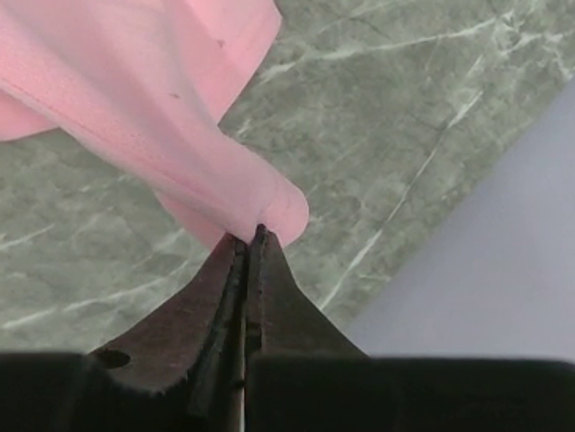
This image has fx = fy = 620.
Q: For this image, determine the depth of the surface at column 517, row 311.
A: 40.1 cm
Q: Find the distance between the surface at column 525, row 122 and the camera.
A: 43.1 cm
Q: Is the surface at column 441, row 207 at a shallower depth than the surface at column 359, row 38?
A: No
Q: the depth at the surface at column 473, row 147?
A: 41.7 cm
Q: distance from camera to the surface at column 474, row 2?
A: 36.2 cm
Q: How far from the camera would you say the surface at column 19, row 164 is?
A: 27.2 cm
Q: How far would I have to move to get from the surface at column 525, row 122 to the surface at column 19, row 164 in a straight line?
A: 33.0 cm
